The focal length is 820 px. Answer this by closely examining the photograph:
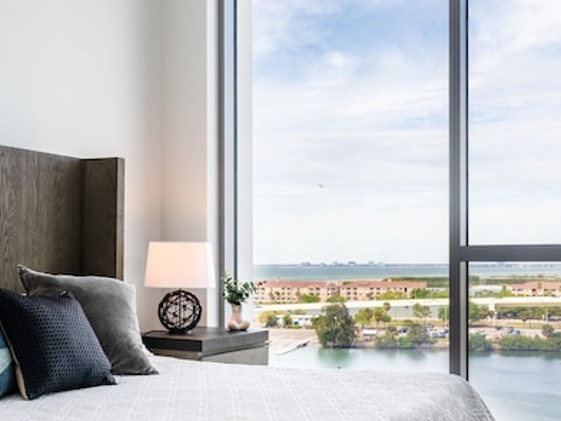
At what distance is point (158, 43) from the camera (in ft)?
15.7

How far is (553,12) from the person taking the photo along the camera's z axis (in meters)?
4.18

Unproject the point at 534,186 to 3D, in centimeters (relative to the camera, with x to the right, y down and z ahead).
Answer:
(126, -11, 416)

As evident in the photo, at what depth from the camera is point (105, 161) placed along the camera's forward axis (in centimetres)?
395

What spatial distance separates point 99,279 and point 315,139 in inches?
70.6

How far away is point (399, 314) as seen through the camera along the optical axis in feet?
14.3

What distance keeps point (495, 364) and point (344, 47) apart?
74.7 inches

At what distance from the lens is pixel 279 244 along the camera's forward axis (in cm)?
475

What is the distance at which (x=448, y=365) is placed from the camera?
4217 mm

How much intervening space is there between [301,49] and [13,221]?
80.4 inches

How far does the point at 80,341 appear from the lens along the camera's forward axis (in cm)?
278

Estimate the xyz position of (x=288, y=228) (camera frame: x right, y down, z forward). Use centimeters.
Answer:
(4, 10, 473)

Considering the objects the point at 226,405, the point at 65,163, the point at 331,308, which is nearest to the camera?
the point at 226,405

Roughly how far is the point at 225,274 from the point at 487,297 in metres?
1.46

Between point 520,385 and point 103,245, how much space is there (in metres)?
2.17

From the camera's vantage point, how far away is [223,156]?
476cm

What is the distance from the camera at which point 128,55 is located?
450 cm

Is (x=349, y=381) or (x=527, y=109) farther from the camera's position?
(x=527, y=109)

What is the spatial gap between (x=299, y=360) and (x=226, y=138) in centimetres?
134

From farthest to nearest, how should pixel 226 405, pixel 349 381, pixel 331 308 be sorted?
1. pixel 331 308
2. pixel 349 381
3. pixel 226 405

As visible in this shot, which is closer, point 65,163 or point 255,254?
point 65,163

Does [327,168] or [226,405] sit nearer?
[226,405]

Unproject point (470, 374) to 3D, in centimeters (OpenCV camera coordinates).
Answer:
(97, 84, 420)
